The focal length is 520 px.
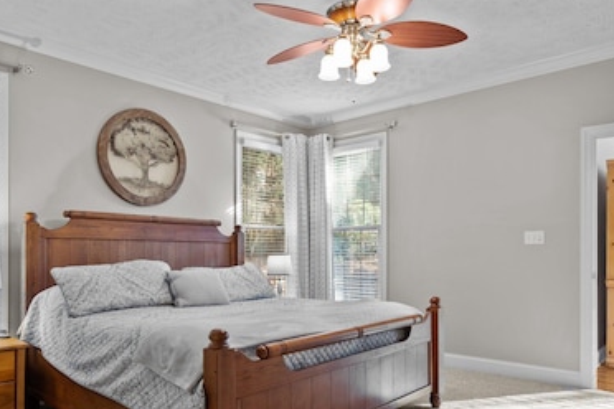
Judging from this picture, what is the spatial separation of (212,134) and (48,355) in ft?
8.38

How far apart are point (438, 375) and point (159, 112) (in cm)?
314

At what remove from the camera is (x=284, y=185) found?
558cm

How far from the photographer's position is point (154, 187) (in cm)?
444

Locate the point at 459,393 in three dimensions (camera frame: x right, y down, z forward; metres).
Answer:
(1.14, 1.42, 3.74)

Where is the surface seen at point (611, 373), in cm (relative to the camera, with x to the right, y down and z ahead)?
(278, 155, 456)

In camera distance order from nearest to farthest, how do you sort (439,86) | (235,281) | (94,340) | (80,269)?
1. (94,340)
2. (80,269)
3. (235,281)
4. (439,86)

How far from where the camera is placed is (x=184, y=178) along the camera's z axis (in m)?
4.69

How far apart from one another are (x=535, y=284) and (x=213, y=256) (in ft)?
9.11

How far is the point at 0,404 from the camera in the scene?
2925 mm

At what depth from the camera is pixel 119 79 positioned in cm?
432

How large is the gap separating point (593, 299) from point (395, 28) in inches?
106

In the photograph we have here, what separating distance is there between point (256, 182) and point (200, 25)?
2.05m

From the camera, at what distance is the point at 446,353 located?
4689mm

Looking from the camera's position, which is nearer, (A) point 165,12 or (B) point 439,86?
(A) point 165,12

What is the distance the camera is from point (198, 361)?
6.79 ft

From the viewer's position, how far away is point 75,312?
304 cm

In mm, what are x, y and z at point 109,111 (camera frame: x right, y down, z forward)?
(-1571, -725, 4227)

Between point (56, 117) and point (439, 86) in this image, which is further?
point (439, 86)

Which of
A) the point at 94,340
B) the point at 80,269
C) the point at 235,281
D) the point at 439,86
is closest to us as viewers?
the point at 94,340

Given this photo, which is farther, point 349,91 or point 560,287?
point 349,91

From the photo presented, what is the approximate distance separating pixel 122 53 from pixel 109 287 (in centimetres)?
184

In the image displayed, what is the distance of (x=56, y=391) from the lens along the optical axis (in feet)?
10.0
